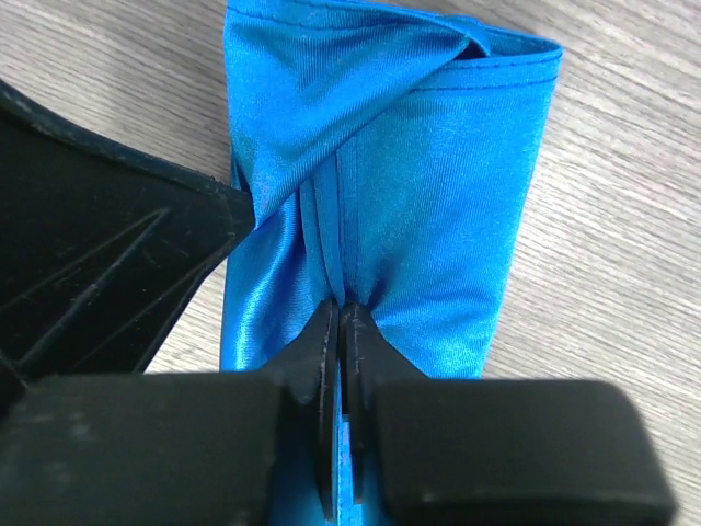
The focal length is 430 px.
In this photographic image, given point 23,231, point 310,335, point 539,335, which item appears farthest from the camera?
point 539,335

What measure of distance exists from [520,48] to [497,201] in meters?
0.039

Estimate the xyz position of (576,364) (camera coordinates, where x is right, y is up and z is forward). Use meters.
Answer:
(0.083, -0.037, 0.157)

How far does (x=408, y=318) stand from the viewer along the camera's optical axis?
0.140 meters

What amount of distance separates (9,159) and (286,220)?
7.1cm

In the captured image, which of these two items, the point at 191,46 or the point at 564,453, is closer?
the point at 564,453

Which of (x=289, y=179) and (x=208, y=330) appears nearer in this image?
(x=289, y=179)

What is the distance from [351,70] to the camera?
11.1 cm

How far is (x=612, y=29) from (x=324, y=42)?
77 millimetres

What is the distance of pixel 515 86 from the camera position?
0.356ft

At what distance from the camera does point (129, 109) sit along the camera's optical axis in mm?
136

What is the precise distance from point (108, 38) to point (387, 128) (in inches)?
3.52

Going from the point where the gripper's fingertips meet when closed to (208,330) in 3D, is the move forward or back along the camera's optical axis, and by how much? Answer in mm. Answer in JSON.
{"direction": "forward", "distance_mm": 19}

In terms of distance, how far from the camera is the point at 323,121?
0.114m

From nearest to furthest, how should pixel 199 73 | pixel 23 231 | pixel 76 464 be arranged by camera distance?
pixel 76 464 < pixel 23 231 < pixel 199 73

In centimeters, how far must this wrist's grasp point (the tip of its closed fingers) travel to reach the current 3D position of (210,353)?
6.2

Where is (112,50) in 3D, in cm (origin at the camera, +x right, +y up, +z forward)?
(-7.3, 6.5, 13.0)

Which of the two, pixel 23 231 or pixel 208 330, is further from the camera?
pixel 208 330

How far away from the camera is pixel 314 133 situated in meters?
0.115

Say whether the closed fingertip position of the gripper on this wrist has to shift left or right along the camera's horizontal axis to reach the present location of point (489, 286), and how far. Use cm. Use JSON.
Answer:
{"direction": "right", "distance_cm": 4.6}

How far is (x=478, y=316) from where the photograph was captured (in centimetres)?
13.9

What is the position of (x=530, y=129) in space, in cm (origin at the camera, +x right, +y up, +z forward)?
(4.7, 3.5, 11.3)

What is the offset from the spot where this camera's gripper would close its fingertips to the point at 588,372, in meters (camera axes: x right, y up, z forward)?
(0.090, -0.023, 0.008)

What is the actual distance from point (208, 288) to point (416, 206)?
0.085 metres

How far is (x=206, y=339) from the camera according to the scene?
170 millimetres

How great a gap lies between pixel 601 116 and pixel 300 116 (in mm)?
86

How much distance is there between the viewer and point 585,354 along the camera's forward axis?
0.507ft
